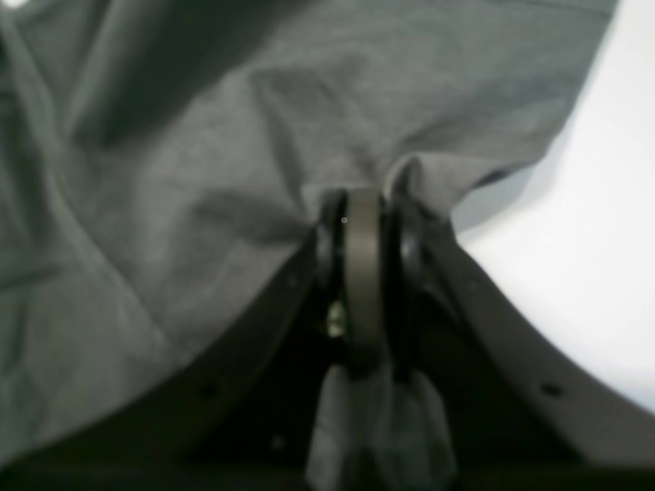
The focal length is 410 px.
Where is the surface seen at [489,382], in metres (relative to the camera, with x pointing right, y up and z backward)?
(0.025, -0.021, -0.061)

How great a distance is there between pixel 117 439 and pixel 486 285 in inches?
2.52

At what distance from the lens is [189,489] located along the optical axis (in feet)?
0.130

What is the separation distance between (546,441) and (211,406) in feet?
0.143

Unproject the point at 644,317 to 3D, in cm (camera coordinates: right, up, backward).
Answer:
(8.9, -2.0, -10.5)

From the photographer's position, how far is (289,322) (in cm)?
7.4

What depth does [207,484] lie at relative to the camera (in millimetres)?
40

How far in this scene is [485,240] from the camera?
11.3 cm

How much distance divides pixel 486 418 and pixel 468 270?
0.030 metres

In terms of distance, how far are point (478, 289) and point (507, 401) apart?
25 mm

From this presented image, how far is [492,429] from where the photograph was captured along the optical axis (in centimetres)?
6.2

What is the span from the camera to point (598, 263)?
0.108 meters

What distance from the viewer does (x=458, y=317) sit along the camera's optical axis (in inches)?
2.82

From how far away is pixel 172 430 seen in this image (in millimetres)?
53

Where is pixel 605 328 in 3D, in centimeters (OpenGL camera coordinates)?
(7.8, -2.3, -10.6)

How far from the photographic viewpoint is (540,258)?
0.111 meters

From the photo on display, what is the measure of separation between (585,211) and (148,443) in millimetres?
116
